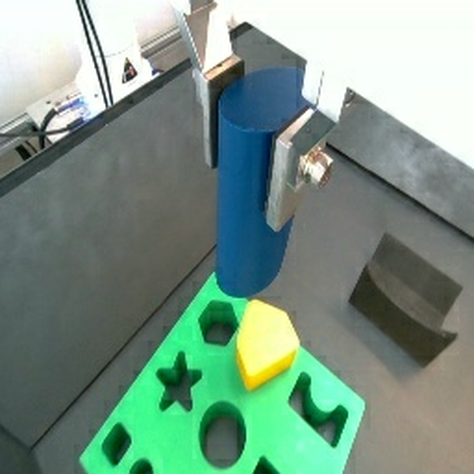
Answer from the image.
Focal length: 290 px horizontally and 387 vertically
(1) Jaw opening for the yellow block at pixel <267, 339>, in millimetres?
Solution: 66 millimetres
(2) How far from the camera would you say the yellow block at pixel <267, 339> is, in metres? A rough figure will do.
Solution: 0.32 metres
